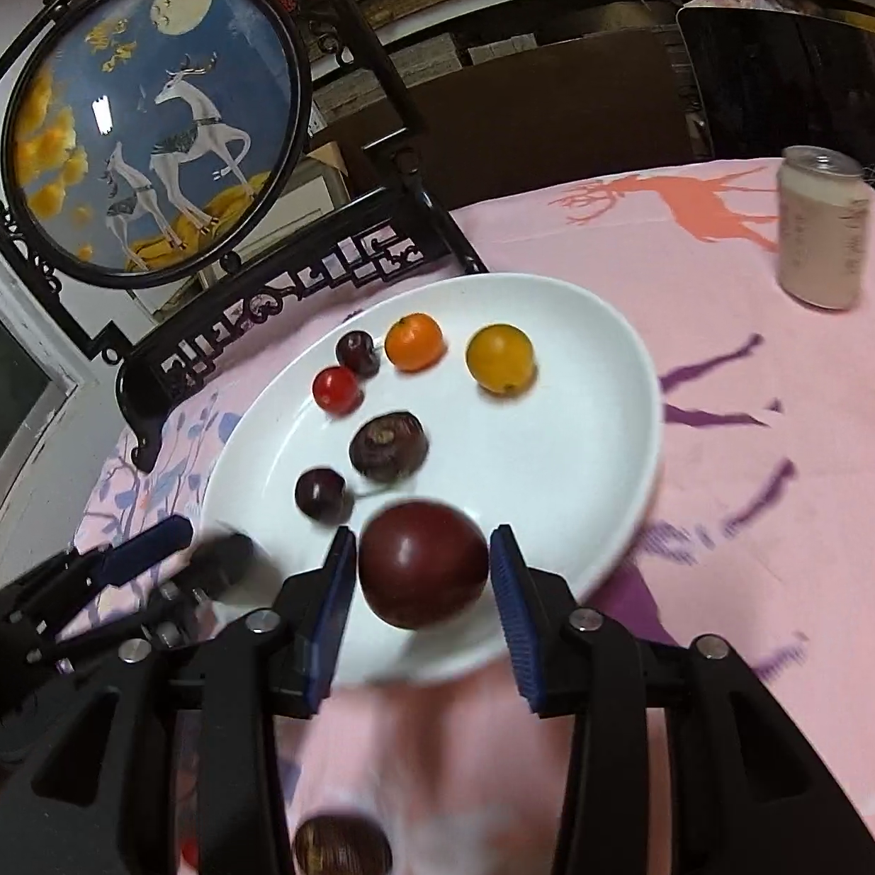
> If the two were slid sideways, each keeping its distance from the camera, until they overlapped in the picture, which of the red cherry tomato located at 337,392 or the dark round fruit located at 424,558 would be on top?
the dark round fruit
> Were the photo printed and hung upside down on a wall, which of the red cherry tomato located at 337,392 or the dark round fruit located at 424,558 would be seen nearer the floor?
the red cherry tomato
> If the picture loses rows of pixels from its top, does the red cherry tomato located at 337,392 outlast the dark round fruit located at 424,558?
no
